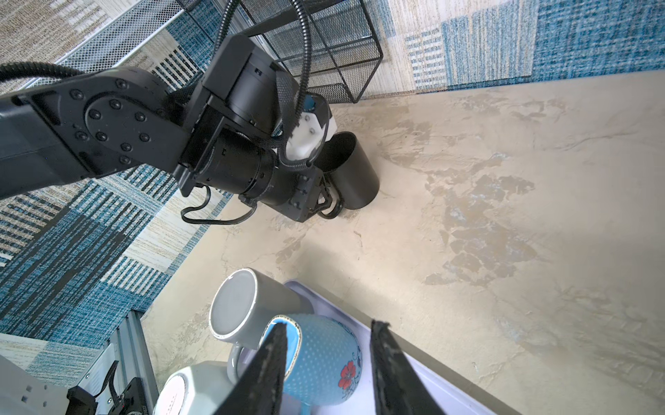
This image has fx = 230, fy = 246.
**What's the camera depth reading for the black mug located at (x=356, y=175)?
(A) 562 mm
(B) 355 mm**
(B)

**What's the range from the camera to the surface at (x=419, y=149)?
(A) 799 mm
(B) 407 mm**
(B)

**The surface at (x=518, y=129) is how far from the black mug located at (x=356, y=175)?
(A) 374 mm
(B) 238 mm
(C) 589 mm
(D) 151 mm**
(B)

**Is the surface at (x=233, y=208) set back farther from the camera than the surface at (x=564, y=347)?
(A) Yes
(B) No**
(A)

